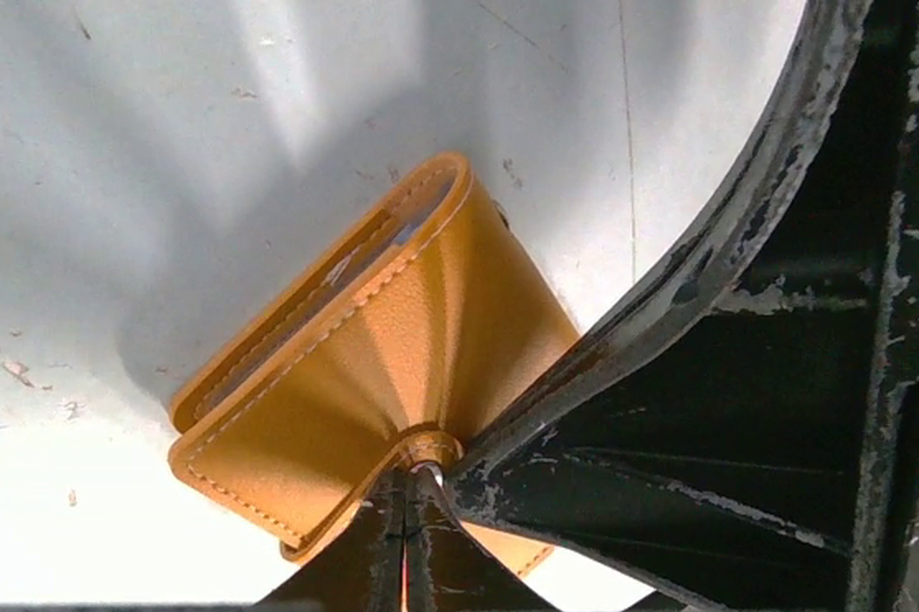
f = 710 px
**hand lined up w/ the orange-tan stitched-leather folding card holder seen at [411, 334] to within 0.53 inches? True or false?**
false

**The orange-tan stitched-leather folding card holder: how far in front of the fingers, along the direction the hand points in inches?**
That'd be 0.6 inches.

